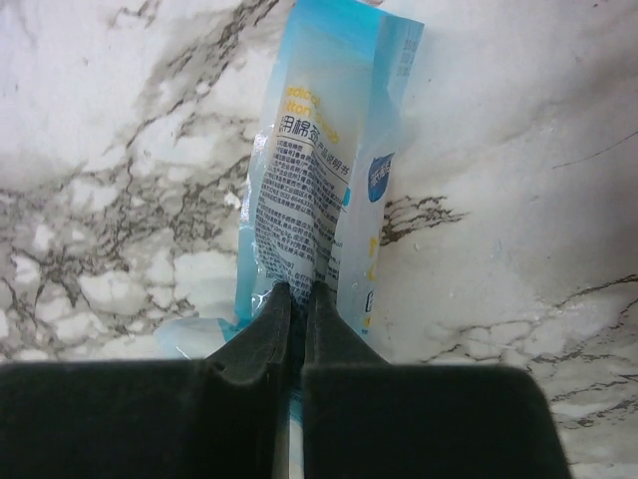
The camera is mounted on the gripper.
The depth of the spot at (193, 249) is 17.6 centimeters.
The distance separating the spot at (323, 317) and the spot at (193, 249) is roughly 9.2 centimeters.
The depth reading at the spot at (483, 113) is 13.4 centimeters.
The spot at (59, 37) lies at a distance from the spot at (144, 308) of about 13.1 centimeters.
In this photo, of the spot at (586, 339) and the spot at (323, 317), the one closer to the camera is the spot at (323, 317).
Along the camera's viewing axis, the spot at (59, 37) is 17.7 centimeters out.
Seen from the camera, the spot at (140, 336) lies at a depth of 19.4 centimeters.
